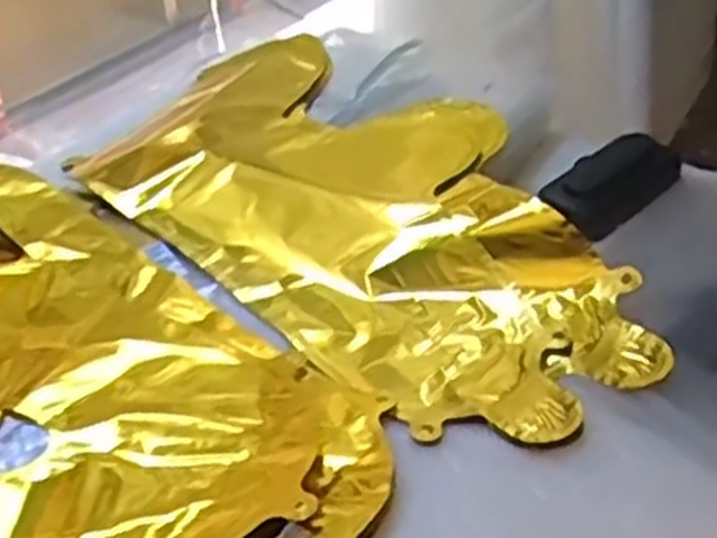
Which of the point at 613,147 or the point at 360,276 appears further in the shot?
the point at 613,147

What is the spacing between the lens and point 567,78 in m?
0.96

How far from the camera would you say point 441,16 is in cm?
94.0

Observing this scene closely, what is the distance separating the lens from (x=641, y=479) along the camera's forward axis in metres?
0.46

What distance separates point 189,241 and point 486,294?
0.19 m

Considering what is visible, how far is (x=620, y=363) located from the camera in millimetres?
506

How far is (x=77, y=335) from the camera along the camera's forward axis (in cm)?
53.9

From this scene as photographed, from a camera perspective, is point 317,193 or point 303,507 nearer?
point 303,507

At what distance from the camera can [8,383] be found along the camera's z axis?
0.51 meters

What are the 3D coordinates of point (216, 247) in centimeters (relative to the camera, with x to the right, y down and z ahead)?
(-8.6, -1.3, 61.1)

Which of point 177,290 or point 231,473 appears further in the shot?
point 177,290

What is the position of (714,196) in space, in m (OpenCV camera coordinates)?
(0.222, -0.045, 0.628)

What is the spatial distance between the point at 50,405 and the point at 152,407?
4.9cm

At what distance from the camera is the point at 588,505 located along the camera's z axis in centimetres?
44.4

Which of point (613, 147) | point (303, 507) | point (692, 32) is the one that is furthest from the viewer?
point (692, 32)

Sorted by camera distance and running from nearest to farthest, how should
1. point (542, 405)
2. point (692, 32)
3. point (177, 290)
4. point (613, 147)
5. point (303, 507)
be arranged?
point (303, 507), point (542, 405), point (177, 290), point (613, 147), point (692, 32)

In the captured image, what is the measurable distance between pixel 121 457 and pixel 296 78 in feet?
1.10

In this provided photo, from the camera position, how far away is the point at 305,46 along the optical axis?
2.498 feet

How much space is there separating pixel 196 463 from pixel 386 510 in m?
0.10

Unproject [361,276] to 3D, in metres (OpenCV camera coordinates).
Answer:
(0.002, 0.004, 0.581)

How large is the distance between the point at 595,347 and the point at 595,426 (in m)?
0.05

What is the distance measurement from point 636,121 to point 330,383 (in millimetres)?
562

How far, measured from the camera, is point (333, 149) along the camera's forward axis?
634 mm
